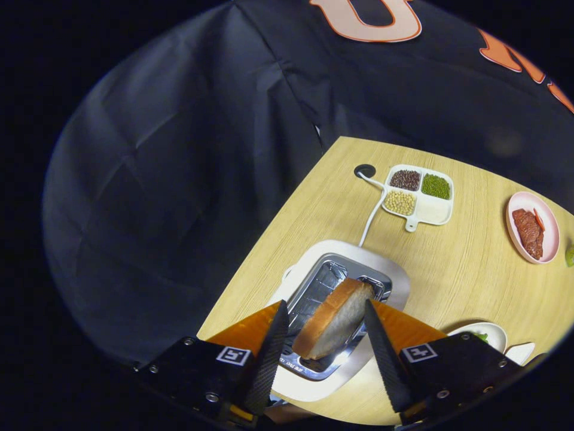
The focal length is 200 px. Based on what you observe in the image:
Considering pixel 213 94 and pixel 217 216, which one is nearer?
pixel 213 94

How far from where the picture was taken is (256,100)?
60.3cm

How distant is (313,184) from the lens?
50.8 centimetres

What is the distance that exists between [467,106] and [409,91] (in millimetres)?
178

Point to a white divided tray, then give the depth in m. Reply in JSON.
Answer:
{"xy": [431, 210], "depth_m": 0.310}

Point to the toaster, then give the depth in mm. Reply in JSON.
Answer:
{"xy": [382, 281], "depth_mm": 159}

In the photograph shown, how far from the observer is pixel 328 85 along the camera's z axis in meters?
0.575

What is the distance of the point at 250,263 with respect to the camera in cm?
44.4

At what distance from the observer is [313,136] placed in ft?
2.593

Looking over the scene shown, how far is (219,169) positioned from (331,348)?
2.363 ft

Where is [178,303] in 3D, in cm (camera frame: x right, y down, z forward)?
(-51.5, 43.2, 70.1)

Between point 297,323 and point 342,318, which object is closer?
point 342,318

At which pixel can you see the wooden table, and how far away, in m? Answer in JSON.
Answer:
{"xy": [464, 269], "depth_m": 0.230}

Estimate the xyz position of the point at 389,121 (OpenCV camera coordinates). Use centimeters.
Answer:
(32.9, -38.0, 53.3)

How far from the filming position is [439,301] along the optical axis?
0.742 ft

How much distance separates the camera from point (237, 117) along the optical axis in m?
0.628

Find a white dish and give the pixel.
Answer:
(491, 334)

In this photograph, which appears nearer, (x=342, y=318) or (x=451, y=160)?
(x=342, y=318)

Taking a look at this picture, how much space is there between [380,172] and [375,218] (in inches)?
6.26

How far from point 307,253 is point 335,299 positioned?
0.095m

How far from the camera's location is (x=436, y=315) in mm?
215

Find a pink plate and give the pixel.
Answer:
(547, 222)
